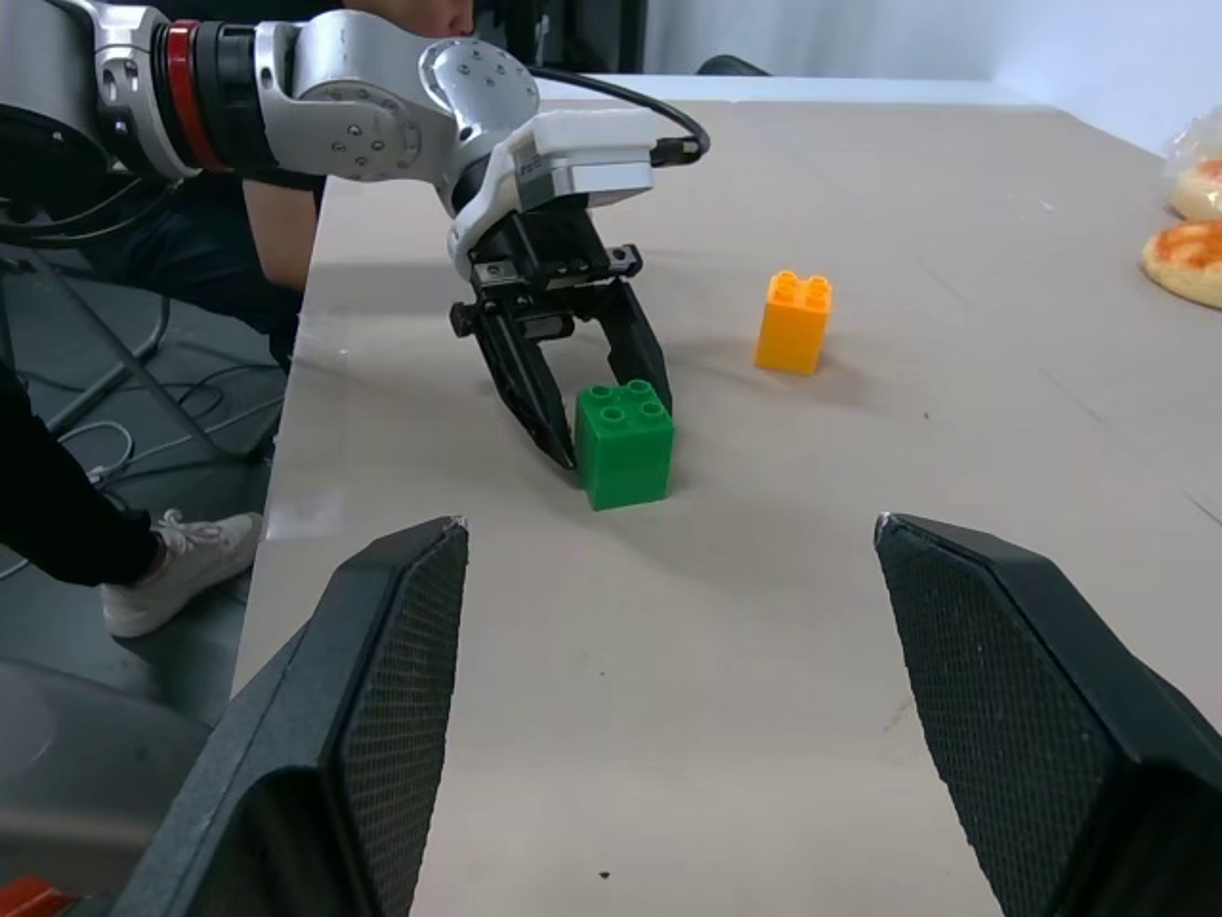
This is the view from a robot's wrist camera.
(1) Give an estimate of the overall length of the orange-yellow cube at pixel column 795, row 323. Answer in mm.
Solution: Somewhere around 47 mm.
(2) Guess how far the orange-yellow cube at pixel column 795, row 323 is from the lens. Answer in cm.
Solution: 36.3 cm, roughly.
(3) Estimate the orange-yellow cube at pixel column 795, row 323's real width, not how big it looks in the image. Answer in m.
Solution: 0.031 m
